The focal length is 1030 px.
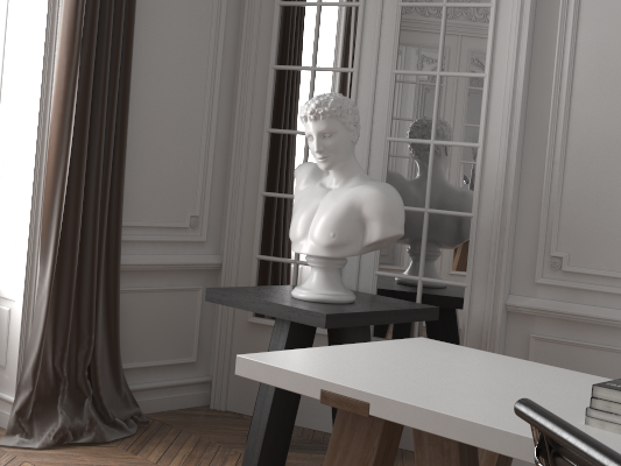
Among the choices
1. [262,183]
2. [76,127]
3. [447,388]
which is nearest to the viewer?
[447,388]

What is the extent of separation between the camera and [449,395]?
2785 millimetres

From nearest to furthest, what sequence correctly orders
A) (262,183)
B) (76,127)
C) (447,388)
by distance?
(447,388) < (76,127) < (262,183)

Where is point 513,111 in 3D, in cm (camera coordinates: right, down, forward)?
(94, -57, 474)

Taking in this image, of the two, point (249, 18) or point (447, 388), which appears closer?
point (447, 388)

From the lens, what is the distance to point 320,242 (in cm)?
445

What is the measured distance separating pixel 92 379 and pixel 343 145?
5.34ft

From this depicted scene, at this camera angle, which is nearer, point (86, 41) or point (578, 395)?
point (578, 395)

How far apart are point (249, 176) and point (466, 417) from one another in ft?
10.2

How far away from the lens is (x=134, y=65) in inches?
201

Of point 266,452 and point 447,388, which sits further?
point 266,452

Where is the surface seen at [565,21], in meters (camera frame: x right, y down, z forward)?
(1.18, -0.98, 4.69)

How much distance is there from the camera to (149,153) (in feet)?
17.1

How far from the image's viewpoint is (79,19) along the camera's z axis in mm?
4689

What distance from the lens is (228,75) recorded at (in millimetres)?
5531

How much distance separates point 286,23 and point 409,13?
2.30 feet

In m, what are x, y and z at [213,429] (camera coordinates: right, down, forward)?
(-0.48, 0.97, 5.15)

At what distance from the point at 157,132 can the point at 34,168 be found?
2.35 ft

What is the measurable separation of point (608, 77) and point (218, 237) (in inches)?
87.7

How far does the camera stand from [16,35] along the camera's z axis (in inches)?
193

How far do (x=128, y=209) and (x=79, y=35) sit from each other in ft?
3.03

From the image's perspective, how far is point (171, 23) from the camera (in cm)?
523

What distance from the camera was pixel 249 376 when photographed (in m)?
3.07
